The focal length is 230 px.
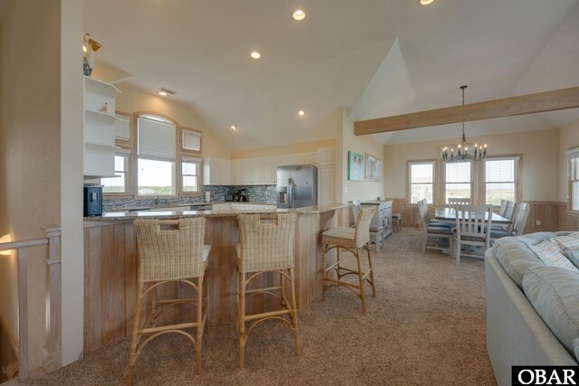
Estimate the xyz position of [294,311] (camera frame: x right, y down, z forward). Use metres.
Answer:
(0.04, 0.87, 1.72)

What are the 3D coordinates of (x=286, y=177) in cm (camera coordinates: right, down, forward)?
(-7, -35, 529)

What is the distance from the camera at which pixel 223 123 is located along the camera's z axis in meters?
5.79

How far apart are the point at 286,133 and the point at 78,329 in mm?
4732

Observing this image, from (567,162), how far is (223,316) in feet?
24.8

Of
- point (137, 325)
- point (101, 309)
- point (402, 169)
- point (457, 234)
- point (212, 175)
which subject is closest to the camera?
point (137, 325)

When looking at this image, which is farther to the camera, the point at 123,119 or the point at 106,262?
the point at 123,119

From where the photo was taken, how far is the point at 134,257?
1.89 m

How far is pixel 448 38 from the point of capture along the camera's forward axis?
3145mm

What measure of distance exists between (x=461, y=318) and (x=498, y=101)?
3.73m

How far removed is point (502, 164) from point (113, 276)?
829 cm

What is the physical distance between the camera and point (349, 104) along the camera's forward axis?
448cm

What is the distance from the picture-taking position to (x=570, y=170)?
5055 mm

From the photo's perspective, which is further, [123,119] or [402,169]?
[402,169]

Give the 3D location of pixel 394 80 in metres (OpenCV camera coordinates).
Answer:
(1.96, -2.08, 4.34)

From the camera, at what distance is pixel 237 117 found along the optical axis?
18.0 ft

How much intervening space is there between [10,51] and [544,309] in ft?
17.0

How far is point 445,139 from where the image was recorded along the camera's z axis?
6676 millimetres

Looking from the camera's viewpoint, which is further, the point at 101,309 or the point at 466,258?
the point at 466,258

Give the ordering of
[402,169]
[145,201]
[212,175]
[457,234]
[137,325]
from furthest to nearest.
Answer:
[402,169] → [212,175] → [145,201] → [457,234] → [137,325]

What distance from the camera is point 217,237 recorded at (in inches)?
81.6

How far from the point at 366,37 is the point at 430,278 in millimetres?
3383

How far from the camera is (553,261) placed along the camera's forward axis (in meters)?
1.59
